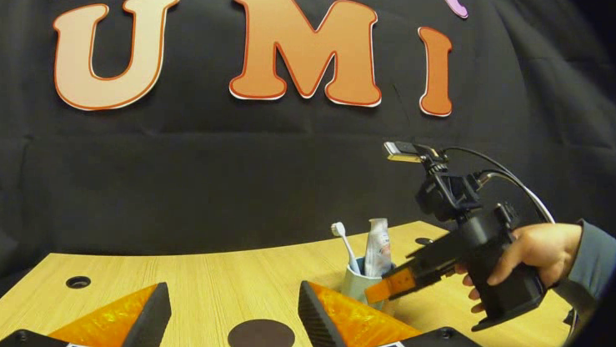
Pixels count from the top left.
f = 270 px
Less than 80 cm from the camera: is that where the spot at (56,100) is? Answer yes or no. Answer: yes
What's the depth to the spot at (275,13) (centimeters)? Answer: 50.7
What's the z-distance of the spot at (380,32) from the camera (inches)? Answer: 24.4
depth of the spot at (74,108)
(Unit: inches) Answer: 15.3
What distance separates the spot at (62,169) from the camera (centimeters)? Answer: 40.8
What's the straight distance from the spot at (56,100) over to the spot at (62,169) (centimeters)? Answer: 18.6
